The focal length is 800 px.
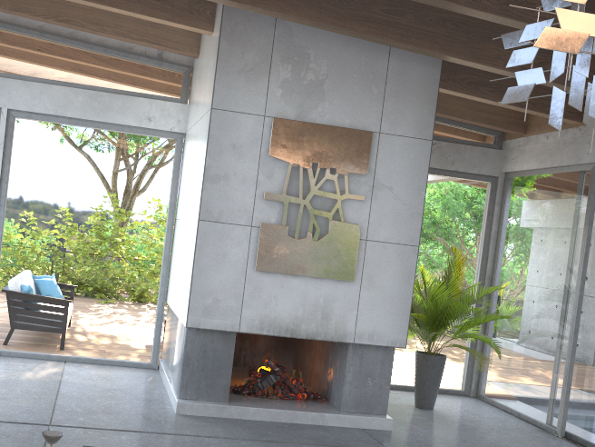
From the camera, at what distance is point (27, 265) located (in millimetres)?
8658

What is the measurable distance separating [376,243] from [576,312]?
230cm

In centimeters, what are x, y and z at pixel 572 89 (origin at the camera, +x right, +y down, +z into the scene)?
(66, -32, 200)

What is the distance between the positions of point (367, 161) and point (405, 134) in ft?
1.47

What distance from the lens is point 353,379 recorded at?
745 cm

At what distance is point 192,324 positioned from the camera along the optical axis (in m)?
6.95

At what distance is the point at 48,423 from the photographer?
604cm

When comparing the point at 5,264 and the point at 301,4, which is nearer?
the point at 301,4

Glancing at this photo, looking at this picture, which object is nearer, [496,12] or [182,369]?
[496,12]

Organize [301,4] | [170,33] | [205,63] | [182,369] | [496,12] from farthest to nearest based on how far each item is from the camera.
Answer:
1. [170,33]
2. [205,63]
3. [182,369]
4. [301,4]
5. [496,12]

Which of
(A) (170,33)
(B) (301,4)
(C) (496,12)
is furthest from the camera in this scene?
(A) (170,33)

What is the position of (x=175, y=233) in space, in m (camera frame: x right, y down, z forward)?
(-1.35, 0.11, 8.85)

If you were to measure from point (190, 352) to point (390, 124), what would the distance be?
2.72 metres

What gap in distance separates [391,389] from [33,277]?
438 centimetres

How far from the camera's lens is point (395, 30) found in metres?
6.73

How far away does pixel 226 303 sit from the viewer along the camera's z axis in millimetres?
7027

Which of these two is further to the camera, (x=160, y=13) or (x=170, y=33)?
(x=170, y=33)

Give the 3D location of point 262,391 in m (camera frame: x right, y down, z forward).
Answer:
(-0.33, 1.60, 7.60)

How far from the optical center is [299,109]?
282 inches

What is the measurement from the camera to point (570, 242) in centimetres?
842

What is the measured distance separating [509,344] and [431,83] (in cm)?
345

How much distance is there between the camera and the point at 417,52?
689cm

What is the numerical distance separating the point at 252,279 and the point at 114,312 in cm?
250
